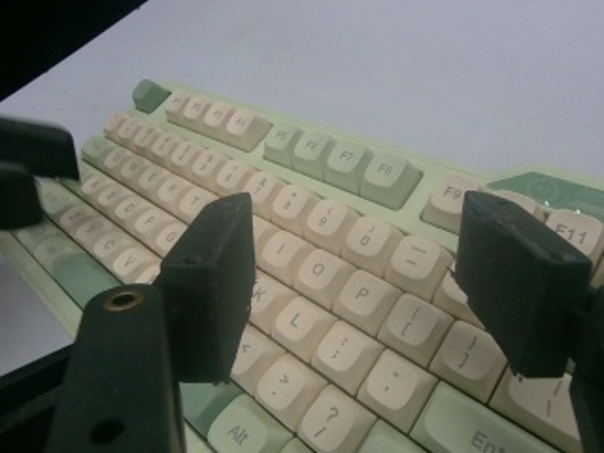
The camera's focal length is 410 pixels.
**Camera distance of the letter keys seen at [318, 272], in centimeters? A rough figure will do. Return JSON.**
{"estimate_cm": 15}

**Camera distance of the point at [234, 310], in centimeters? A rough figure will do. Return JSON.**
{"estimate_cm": 8}

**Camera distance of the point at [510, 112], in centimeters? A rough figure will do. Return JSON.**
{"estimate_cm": 20}

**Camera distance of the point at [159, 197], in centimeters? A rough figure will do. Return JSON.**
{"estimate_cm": 20}

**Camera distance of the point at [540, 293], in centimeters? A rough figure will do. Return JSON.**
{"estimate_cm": 7}

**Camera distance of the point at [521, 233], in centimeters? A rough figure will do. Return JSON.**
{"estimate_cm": 7}

